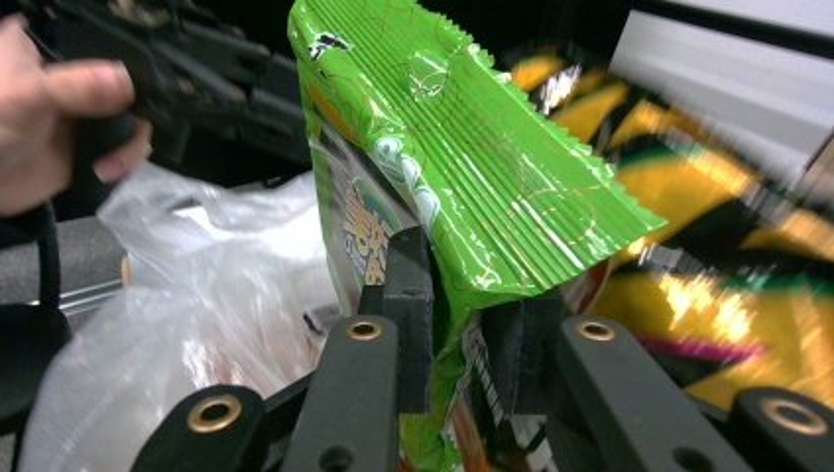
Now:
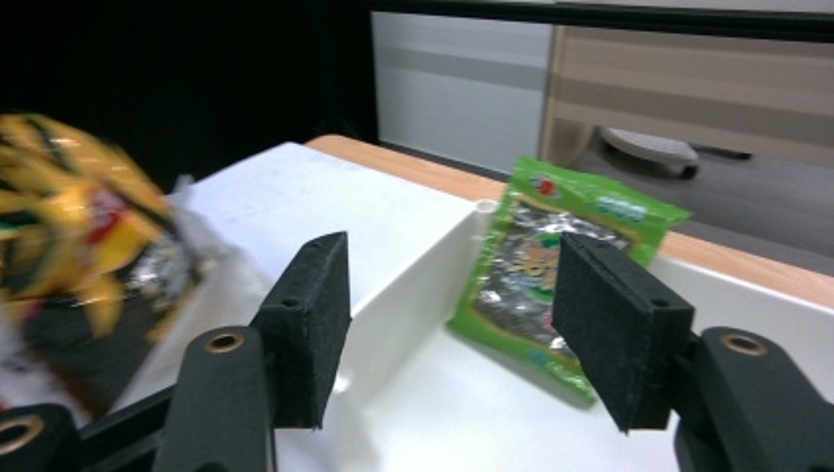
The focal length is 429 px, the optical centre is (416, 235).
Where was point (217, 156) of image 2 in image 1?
hidden
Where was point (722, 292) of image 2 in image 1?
out of view
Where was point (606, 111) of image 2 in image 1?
out of view
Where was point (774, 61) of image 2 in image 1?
out of view
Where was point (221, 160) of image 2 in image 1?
hidden
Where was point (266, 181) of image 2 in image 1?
hidden
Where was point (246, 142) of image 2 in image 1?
hidden
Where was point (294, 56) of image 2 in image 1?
[523, 39]
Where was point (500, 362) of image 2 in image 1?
out of view
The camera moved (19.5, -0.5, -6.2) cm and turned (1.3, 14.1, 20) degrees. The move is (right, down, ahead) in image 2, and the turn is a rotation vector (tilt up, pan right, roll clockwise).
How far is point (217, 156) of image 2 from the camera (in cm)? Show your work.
In image 1: hidden, so can't triangulate
Depth by eye: about 138.4 cm
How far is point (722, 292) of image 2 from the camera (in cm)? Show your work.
In image 1: out of view, so can't triangulate
Depth by eye: about 25.6 cm
